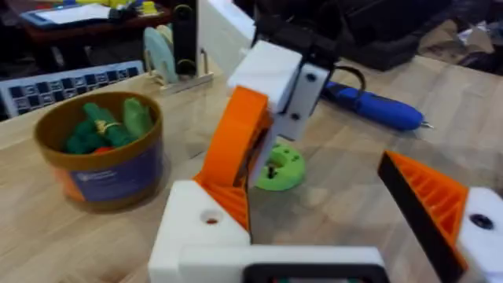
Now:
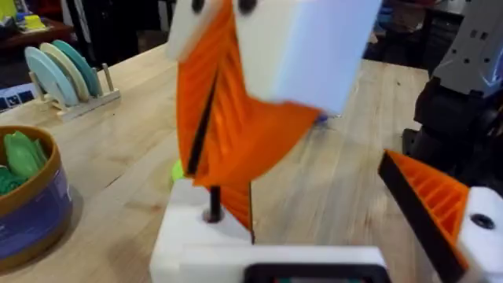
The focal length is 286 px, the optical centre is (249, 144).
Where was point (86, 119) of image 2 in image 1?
[182, 96]
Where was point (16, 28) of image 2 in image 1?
[134, 12]
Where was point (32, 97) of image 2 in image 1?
[137, 73]
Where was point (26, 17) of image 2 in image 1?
[144, 3]
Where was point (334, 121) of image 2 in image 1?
[424, 132]
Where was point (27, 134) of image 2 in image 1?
[141, 101]
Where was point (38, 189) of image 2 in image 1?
[144, 148]
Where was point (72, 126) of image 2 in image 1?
[170, 100]
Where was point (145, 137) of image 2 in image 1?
hidden
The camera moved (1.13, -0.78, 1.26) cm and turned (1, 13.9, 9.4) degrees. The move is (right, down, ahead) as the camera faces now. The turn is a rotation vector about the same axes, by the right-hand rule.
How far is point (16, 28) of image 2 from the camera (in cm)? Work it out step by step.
Match in image 1: (134, 12)
Lens distortion: small
With the camera's turn undone = (134, 12) rotated by (-1, -13.9, -9.4) degrees = (20, 28)
Shift in x = 20 - 16 = 4 px, too small to triangulate
Estimated depth ≈ 118.6 cm
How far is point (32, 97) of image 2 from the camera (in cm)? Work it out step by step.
Match in image 1: (137, 73)
Lens distortion: small
With the camera's turn undone = (137, 73) rotated by (-1, -13.9, -9.4) degrees = (36, 97)
Shift in x = 36 - 32 = 4 px, too small to triangulate
Estimated depth ≈ 131.9 cm
